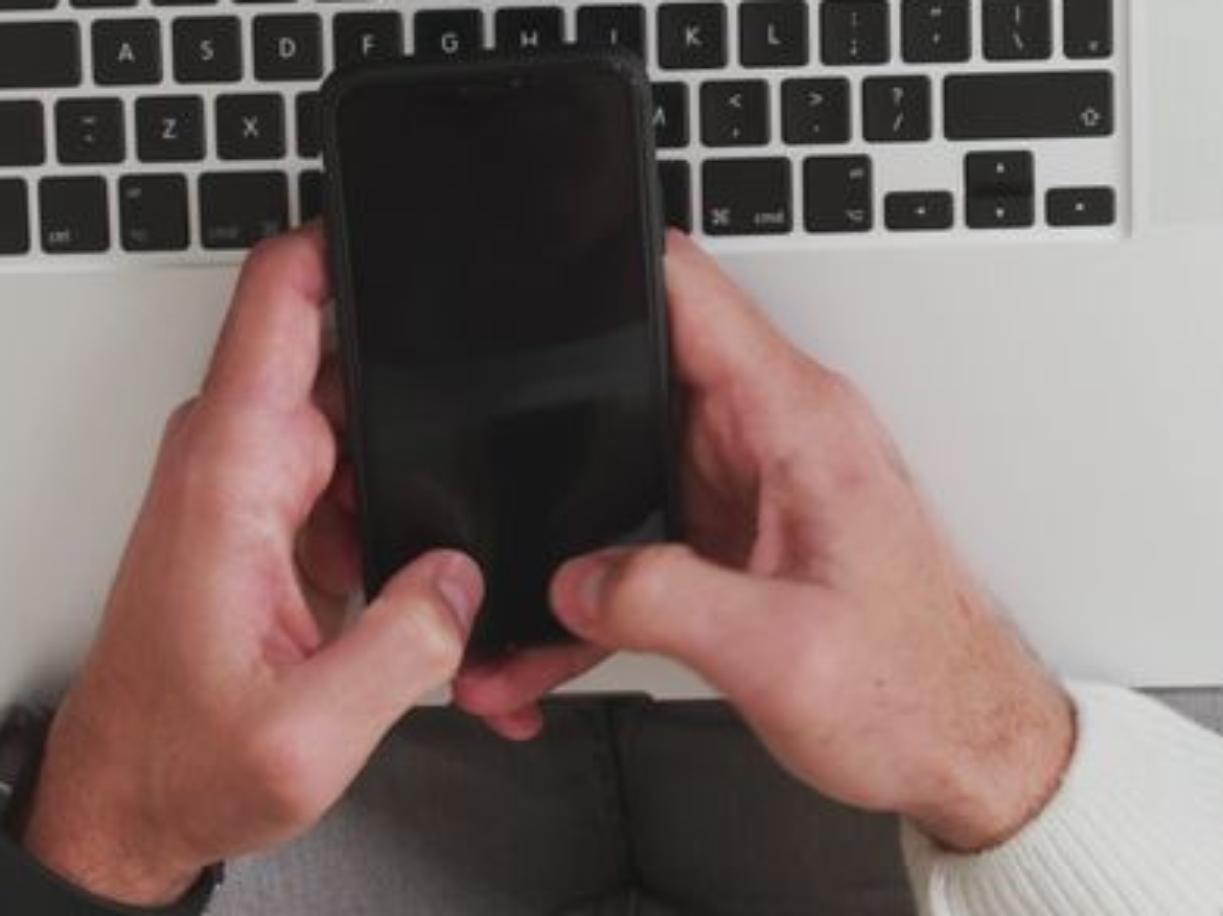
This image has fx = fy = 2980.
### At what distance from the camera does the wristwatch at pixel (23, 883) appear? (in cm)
Roughly 64.7 centimetres.

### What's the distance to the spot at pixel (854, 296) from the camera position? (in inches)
Roughly 26.2 inches.

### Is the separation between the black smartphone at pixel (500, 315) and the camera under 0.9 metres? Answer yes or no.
Yes.

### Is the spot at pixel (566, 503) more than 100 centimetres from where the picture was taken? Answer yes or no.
No.

